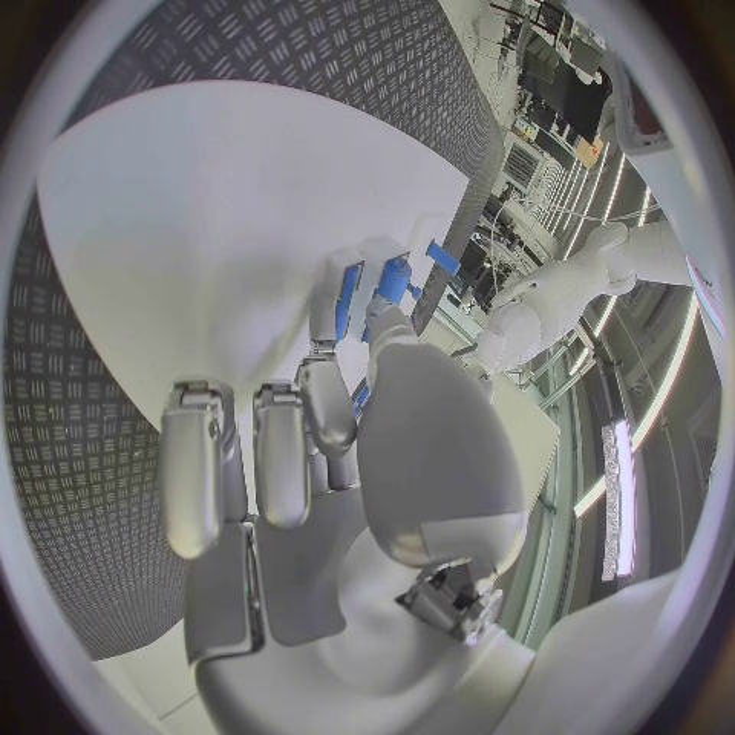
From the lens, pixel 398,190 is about 129 mm away.
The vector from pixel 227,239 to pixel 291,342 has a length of 73 mm.
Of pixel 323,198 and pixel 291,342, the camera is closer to pixel 323,198.
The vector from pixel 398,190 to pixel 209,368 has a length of 152 mm.
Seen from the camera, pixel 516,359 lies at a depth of 301 mm.
